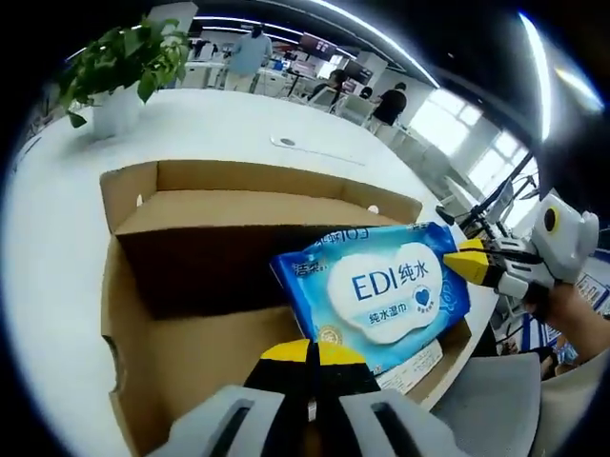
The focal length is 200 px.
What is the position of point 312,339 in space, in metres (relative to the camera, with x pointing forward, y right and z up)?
(0.119, -0.002, -0.058)

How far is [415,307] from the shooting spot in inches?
5.66

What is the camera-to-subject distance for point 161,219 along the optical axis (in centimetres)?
10.8

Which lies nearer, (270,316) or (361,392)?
(361,392)

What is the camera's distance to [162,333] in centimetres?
12.5

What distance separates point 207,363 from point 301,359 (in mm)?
107

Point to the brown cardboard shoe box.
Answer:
[144, 314]

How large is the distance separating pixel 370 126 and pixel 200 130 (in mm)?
3355

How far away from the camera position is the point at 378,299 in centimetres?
14.0

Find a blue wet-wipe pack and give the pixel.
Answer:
(374, 290)

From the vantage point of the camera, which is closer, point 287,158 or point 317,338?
point 317,338

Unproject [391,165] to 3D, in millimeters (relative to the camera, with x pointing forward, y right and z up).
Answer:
(724, 310, 338)

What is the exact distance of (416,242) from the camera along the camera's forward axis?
16.8cm

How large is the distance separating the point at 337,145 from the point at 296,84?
3099 millimetres

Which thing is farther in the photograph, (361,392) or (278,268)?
(278,268)

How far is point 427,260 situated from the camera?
162 mm

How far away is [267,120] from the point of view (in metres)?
0.508

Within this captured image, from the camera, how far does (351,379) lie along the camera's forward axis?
0.067m

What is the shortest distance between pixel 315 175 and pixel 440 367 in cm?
30.3
